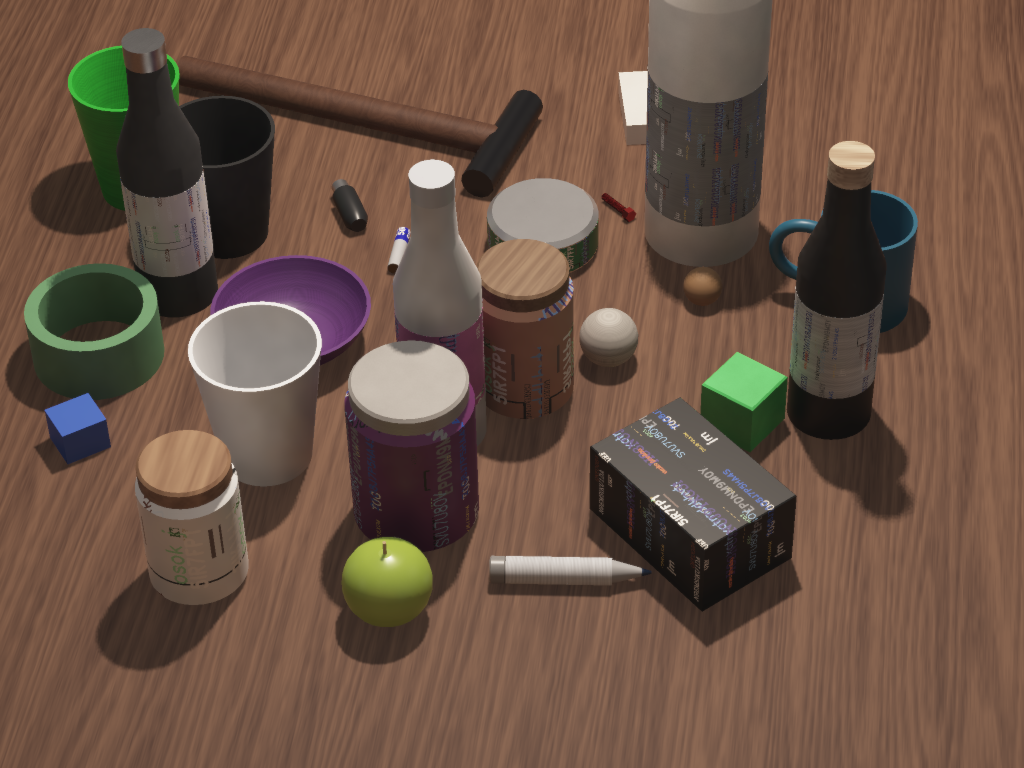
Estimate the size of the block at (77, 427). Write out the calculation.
Real size ≈ 4.2 cm
Edge pixels: (67, 401), (89, 455)
Size in pixels = √((89 - 67)² + (455 - 401)²) = 58 px
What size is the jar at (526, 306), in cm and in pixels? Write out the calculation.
Real size ≈ 12.8 cm
Edge pixels: (522, 239), (534, 417)
Size in pixels = √((534 - 522)² + (417 - 239)²) = 178 px
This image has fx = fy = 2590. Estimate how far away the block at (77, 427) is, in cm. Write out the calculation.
Depth = focal length × real size / size in pixels = 2590 × 4.2 / 58 = 187.6 cm
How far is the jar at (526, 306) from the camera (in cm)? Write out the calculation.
Depth = focal length × real size / size in pixels = 2590 × 12.8 / 178 = 186.2 cm
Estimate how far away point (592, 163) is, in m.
2.06
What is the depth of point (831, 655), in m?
1.68
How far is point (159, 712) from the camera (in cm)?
165.7
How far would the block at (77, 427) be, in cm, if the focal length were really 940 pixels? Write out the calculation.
Depth = focal length × real size / size in pixels = 940 × 4.2 / 58 = 68.1 cm
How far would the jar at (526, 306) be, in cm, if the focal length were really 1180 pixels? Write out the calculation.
Depth = focal length × real size / size in pixels = 1180 × 12.8 / 178 = 84.9 cm
